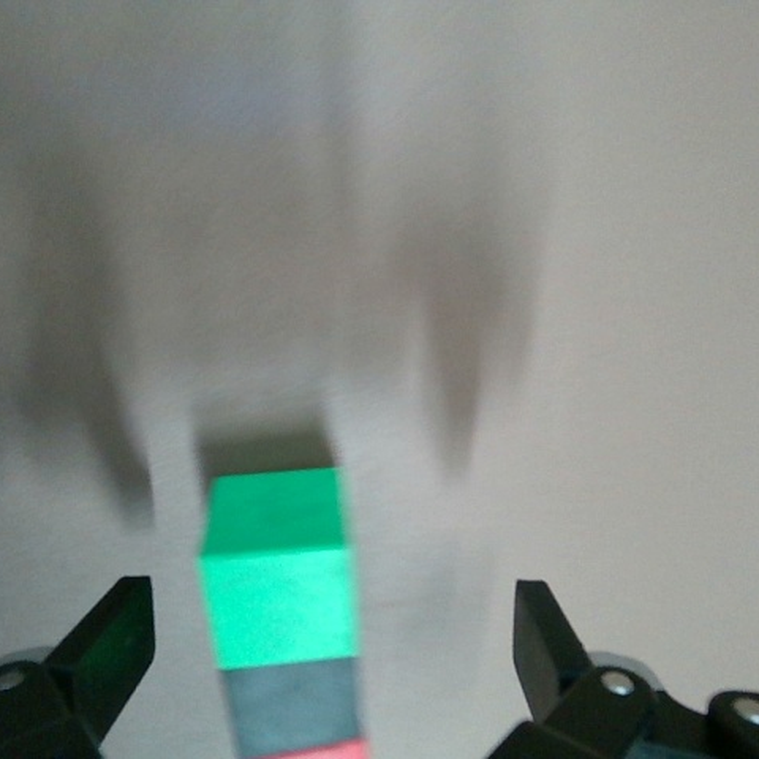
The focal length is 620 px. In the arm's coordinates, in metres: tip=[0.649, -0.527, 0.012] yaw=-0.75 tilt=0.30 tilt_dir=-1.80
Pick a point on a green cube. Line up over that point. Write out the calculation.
Green cube: at (277, 554)
Spot straight below the gripper: (330, 573)
Error right in the picture: about -0.013 m
Error up in the picture: about 0.034 m
Picture right, in the arm's axes = (cos(yaw), sin(yaw)) = (cos(-0.75), sin(-0.75)) = (0.732, -0.682)
Picture up, in the arm's axes = (-sin(yaw), cos(yaw)) = (0.682, 0.732)
Move = error right * picture right + error up * picture up = -0.013 * (0.732, -0.682) + 0.034 * (0.682, 0.732) = (0.014, 0.034) m
New position = tip + move = (0.649, -0.527) + (0.014, 0.034) = (0.663, -0.493) m
Distance to move = sqrt(0.014^2 + 0.034^2) = 0.037 m
Already lined up (within 0.02 m)? 0.037 >= 0.02, so no
